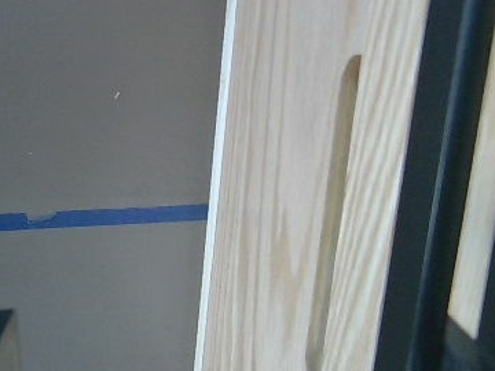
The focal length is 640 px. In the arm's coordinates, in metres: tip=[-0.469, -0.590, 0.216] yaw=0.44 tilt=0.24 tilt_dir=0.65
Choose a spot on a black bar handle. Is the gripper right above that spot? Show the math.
Black bar handle: at (426, 161)
Spot straight below the gripper: (106, 182)
Error right in the image ≈ 0.033 m
Error up in the image ≈ 0.045 m
Image right, in the arm's axes = (cos(yaw), sin(yaw)) = (cos(0.44), sin(0.44)) = (0.905, 0.426)
Image up, in the arm's axes = (-sin(yaw), cos(yaw)) = (-0.426, 0.905)
Move = error right × image right + error up × image up = 0.033 × (0.905, 0.426) + 0.045 × (-0.426, 0.905) = (0.011, 0.055) m
New position = tip + move = (-0.469, -0.590) + (0.011, 0.055) = (-0.458, -0.535) m
Distance to move = √(0.011² + 0.055²) = 0.056 m
Lined up (within 0.02 m)? 0.056 ≥ 0.02, so no
